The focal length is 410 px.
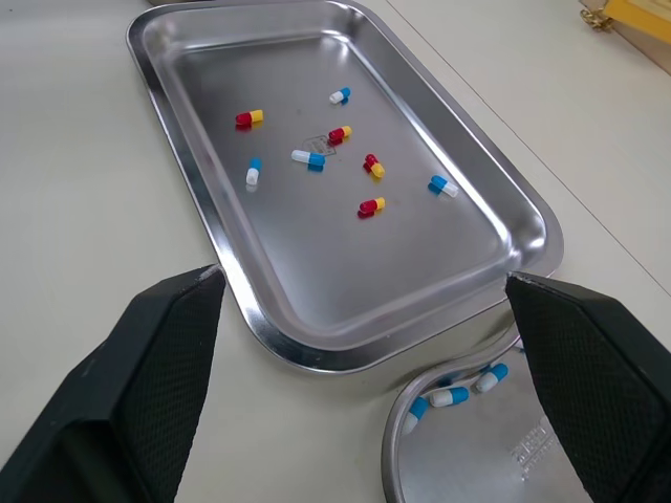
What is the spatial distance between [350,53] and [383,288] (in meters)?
0.23

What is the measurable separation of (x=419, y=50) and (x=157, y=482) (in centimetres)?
41.2

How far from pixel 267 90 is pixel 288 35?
3.08 inches

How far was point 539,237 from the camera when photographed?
26.0 centimetres

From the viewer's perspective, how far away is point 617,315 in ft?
0.23

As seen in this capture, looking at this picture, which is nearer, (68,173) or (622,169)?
(68,173)

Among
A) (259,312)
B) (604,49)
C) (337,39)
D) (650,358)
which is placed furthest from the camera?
(604,49)

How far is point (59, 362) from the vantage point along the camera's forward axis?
0.19 m

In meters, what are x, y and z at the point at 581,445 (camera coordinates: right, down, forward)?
(0.045, 0.035, 0.073)

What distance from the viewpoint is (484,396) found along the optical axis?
21.1 cm

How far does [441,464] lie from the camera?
19.1cm

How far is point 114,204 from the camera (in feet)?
0.78

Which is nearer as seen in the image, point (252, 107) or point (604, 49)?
point (252, 107)

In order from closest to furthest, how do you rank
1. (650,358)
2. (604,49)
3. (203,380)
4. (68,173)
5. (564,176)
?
(650,358), (203,380), (68,173), (564,176), (604,49)

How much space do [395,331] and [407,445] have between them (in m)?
0.05

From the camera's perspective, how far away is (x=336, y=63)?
0.35 metres

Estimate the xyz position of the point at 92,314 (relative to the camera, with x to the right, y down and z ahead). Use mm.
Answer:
(-122, 31, 203)

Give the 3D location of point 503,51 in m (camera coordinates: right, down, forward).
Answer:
(0.175, -0.210, 0.417)

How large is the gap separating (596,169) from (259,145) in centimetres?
28.0

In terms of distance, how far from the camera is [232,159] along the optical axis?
0.891ft

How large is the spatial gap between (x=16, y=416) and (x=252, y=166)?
0.581 ft

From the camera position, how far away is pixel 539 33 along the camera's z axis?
0.45m

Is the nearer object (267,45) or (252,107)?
(252,107)
